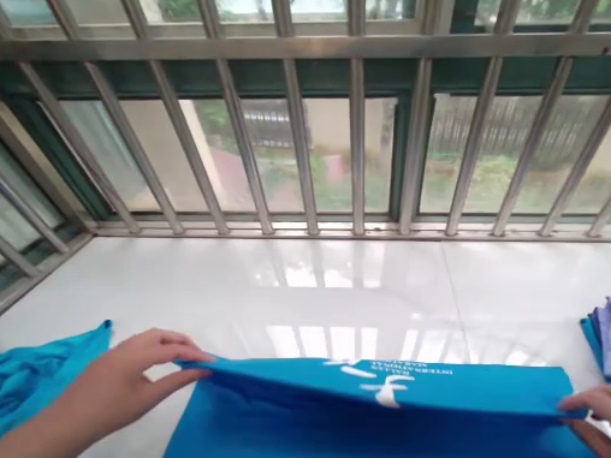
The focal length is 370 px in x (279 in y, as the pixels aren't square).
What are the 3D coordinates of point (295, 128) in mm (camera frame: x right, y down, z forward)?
(-10, -211, 697)

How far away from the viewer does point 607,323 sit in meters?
0.46

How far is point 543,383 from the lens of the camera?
398 millimetres

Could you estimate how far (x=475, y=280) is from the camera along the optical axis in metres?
0.84

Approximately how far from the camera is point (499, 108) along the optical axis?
2.551ft

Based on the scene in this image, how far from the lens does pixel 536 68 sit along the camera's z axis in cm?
61.3

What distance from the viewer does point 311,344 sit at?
1.20 m

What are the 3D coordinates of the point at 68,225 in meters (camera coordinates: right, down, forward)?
(-0.532, 0.006, 0.958)

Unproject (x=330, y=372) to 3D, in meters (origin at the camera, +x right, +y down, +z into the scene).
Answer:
(0.029, 0.229, 0.416)

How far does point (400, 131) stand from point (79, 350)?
724mm

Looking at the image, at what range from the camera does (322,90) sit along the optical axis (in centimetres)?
69.9

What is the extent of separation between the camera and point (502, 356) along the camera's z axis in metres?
0.92

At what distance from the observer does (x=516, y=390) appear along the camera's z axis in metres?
0.38
